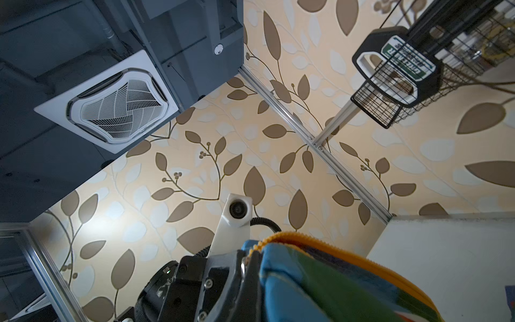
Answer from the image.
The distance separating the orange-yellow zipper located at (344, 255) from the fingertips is 1.7 inches.
